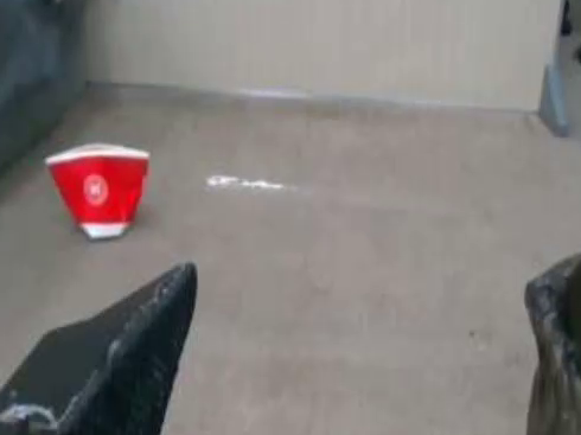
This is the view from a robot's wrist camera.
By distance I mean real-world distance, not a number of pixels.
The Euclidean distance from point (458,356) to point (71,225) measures 65.0 centimeters.
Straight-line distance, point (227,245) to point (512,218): 53.7 centimeters.
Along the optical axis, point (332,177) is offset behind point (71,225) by 16.8 centimeters.
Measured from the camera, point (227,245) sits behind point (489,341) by 17.8 centimeters.
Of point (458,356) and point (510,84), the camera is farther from point (510,84).
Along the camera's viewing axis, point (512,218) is 107.1 centimeters out.
